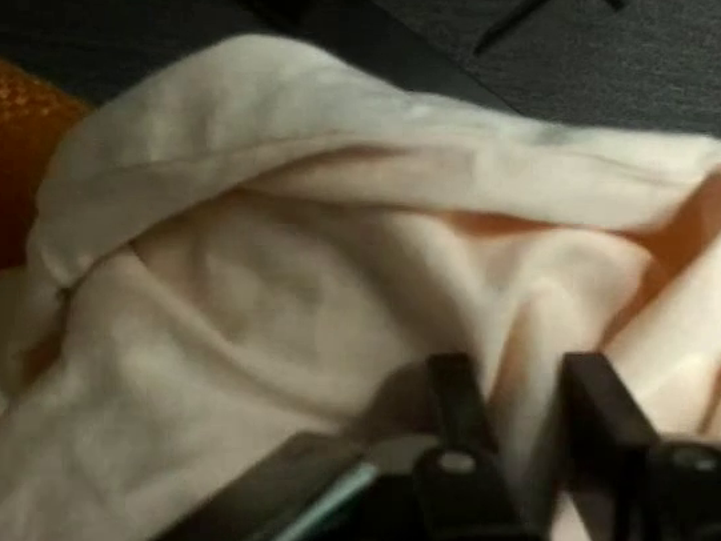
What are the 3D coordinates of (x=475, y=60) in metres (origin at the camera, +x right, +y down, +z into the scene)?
(0.117, -0.213, 1.008)

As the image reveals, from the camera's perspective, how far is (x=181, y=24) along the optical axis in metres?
0.961

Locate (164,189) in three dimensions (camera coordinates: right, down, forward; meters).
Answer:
(-0.038, -0.016, 0.190)

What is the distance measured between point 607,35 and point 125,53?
489 millimetres

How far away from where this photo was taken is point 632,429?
13.5 centimetres

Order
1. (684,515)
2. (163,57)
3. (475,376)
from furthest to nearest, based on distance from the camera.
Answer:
(163,57) → (475,376) → (684,515)

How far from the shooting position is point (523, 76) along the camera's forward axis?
3.327 feet

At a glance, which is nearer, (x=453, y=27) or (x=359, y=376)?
(x=359, y=376)

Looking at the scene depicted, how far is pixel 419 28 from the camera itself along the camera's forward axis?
100.1 centimetres

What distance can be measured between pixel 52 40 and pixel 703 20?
2.183ft

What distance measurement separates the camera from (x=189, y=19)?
0.962 meters

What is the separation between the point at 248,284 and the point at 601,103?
90.1cm

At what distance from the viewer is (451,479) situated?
0.387 ft

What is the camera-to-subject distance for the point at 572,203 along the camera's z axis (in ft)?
0.576

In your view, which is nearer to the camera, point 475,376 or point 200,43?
point 475,376

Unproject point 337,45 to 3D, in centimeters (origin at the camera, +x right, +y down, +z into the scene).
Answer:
(-2.1, -20.9, 92.4)

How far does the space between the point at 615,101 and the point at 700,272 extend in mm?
897

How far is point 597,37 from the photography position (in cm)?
102.7

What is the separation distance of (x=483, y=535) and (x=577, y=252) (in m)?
0.083

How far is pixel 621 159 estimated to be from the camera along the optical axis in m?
0.178

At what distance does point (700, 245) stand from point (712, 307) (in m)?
0.012

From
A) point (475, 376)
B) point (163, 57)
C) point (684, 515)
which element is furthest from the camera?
point (163, 57)

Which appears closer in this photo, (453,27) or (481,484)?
(481,484)
